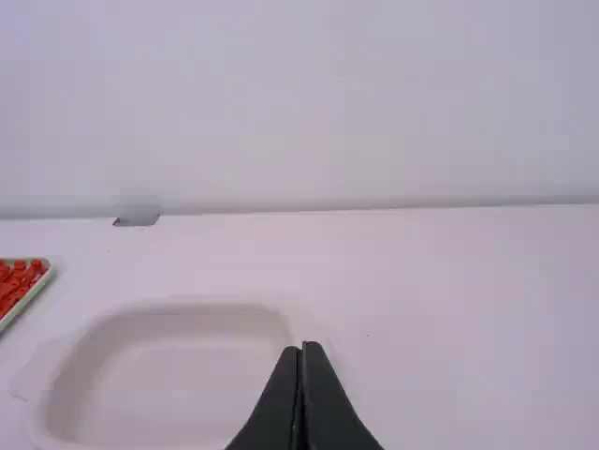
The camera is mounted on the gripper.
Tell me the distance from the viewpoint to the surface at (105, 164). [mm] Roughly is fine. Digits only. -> 558
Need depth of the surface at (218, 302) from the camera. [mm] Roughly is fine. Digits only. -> 348
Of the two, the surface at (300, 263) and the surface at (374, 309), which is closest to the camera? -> surface at (374, 309)
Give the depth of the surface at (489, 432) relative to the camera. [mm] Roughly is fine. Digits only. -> 273
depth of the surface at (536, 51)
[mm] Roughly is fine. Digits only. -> 495
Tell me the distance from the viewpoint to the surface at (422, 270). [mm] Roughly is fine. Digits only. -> 447
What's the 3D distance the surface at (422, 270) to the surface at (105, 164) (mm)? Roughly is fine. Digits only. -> 485
